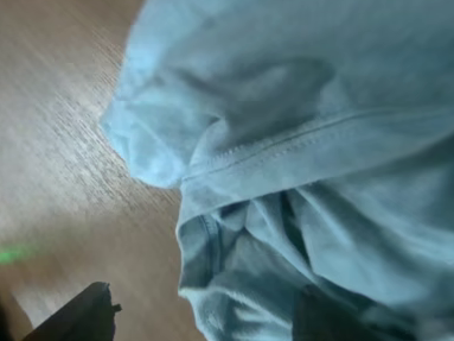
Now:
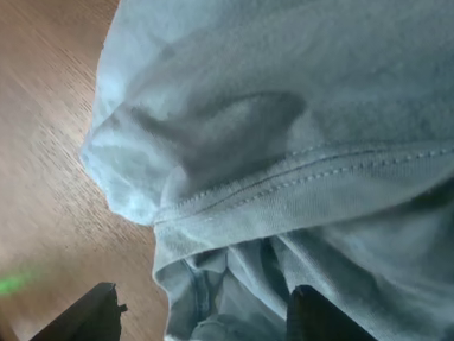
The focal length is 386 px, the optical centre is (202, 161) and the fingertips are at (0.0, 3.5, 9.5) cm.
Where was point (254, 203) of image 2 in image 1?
[282, 158]
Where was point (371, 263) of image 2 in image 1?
[382, 215]
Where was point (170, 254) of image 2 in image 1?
[196, 208]
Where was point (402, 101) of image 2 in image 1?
[419, 70]
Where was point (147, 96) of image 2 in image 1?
[191, 59]
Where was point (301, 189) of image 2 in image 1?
[328, 144]
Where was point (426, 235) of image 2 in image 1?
[431, 187]
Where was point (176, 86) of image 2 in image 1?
[220, 49]
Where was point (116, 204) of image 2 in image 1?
[138, 168]
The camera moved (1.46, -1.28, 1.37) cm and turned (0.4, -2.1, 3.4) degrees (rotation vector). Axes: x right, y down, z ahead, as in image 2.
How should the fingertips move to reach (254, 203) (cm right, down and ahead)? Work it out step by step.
In image 1: (282, 158)
Lens distortion: small
Corrected for the turn = (282, 158) rotated by (-0.4, 2.1, -3.4) degrees = (297, 155)
Parallax in y = 155 - 203 = -48 px
Pixels from centre = 155 - 161 = -6 px
Depth = (focal length × move down - pixels from centre × move ahead) / parallax = (386 × (-1.28) - (-6) × 1.37) / (-48) = (-494.08 - (-8.22)) / (-48) = -485.86 / (-48) = 10.1 cm
Right of the camera = (x - centre x) × depth / focal length = (254 - 202) × 10.1 / 386 = 1.4 cm
Down from the camera = (y - centre y) × depth / focal length = (203 - 161) × 10.1 / 386 = 1.1 cm
From the fingertips = (right, down, depth) - fingertips = (1.4, 1.1, 10.1) - (0.0, 3.5, 9.5) = (1.4, -2.4, 0.6) cm
Between the fingers? no
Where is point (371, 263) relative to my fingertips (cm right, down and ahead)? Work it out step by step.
In image 1: (382, 215)
Lens distortion: small
Corrected for the turn = (382, 215) rotated by (-0.4, 2.1, -3.4) degrees = (403, 207)
Parallax in y = 207 - 263 = -56 px
Pixels from centre = 207 - 161 = 46 px
Depth = (focal length × move down - pixels from centre × move ahead) / parallax = (386 × (-1.28) - 46 × 1.37) / (-56) = (-494.08 - 63.02) / (-56) = -557.1 / (-56) = 9.9 cm
Right of the camera = (x - centre x) × depth / focal length = (371 - 202) × 9.9 / 386 = 4.3 cm
Down from the camera = (y - centre y) × depth / focal length = (263 - 161) × 9.9 / 386 = 2.6 cm
From the fingertips = (right, down, depth) - fingertips = (4.3, 2.6, 9.9) - (0.0, 3.5, 9.5) = (4.3, -0.9, 0.4) cm
Between the fingers? maybe
